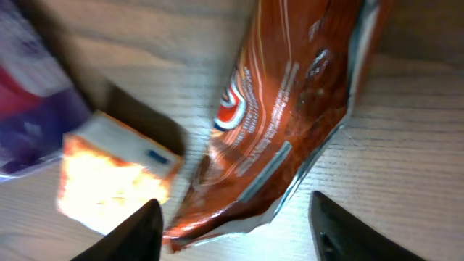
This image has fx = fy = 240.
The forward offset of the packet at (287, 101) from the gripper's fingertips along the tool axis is 1.7 cm.
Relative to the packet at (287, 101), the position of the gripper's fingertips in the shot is lower.
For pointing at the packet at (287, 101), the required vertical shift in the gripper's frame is up.
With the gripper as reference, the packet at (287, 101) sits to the right.
